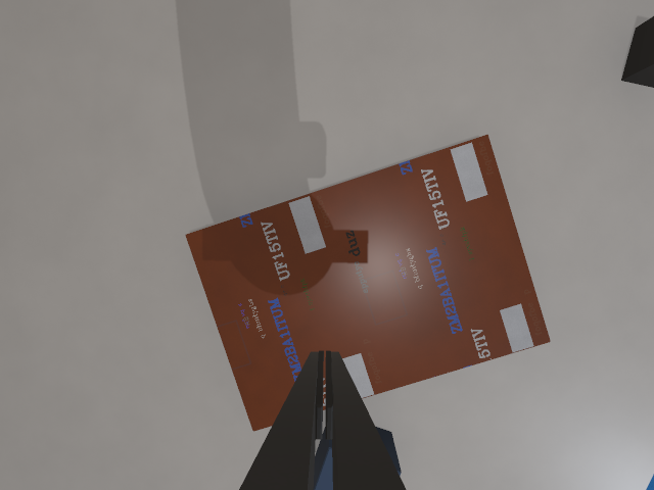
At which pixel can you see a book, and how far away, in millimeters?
(372,279), 284 millimeters

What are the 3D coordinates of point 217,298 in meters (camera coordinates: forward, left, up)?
(0.289, 0.081, -0.040)

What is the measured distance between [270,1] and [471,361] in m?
0.305

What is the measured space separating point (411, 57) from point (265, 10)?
114 mm

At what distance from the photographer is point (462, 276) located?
0.282 m

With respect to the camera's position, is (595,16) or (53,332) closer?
(595,16)

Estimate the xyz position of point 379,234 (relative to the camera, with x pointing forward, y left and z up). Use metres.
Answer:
(0.282, -0.038, 0.008)

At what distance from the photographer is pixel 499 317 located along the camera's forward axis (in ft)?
0.928

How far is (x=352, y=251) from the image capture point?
284 millimetres

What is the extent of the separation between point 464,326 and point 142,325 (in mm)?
247

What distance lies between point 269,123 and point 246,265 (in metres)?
0.109

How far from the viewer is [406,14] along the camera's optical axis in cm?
28.8

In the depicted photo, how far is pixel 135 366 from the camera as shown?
1.020 ft

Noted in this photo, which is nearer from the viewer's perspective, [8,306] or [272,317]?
[272,317]

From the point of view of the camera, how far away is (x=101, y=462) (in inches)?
12.48

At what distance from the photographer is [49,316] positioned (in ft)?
1.020

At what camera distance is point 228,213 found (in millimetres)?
301
